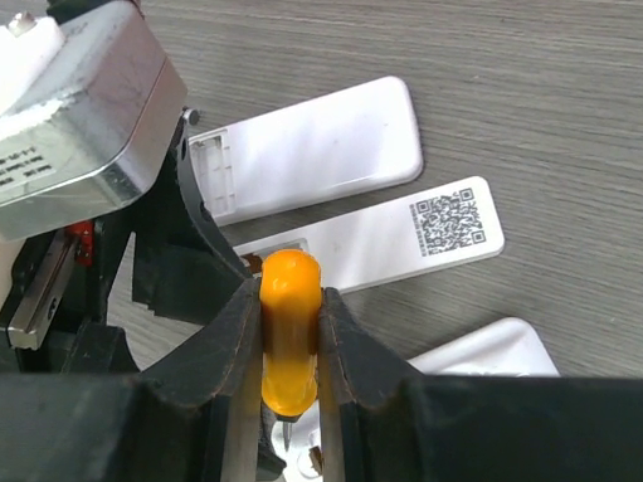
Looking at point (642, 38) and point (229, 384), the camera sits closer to point (229, 384).
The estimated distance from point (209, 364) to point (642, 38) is 24.4 cm.
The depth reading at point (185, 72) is 30.7 cm.
